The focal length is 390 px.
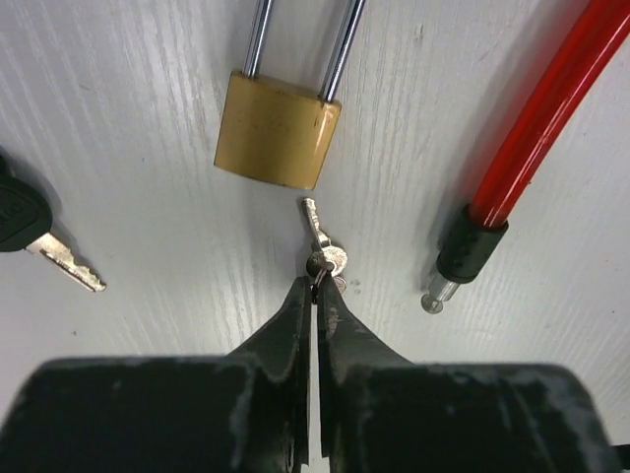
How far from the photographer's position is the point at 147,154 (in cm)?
11.4

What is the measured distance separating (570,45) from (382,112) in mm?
51

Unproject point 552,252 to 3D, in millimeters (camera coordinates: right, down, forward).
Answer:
(94, 7, 154)

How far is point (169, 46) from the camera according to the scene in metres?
0.098

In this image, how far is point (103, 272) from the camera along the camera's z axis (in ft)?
0.458

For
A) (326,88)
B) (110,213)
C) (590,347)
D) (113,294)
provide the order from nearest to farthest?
(326,88), (110,213), (113,294), (590,347)

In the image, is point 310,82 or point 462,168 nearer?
point 310,82

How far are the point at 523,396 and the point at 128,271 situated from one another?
0.139 m

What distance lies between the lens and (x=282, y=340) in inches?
3.44

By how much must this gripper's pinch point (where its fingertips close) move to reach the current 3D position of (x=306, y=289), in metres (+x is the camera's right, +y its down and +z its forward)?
(-0.003, -0.001, -0.019)

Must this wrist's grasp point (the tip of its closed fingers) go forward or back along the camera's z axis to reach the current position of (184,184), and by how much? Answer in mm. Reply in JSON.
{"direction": "back", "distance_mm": 28}

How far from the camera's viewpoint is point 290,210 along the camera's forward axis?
131 millimetres

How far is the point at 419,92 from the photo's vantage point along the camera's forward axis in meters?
0.111

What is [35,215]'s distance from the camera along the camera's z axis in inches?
4.55

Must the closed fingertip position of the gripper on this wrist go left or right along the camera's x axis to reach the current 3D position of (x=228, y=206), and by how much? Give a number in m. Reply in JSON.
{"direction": "left", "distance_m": 0.028}

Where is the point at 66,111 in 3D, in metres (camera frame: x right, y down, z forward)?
(-0.070, -0.034, 0.105)

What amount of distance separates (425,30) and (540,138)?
0.045 metres

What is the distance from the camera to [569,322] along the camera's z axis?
184 millimetres

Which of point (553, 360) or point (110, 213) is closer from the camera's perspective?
point (110, 213)

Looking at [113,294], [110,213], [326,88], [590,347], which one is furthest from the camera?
[590,347]

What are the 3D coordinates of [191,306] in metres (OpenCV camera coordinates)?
(-0.052, 0.029, 0.154)

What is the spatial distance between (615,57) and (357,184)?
82 mm

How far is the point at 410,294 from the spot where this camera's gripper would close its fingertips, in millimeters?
42

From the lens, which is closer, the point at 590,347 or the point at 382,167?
the point at 382,167

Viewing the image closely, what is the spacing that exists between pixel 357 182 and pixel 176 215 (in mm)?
61

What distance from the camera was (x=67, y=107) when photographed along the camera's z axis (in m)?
0.104

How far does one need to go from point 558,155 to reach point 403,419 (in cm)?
12.8
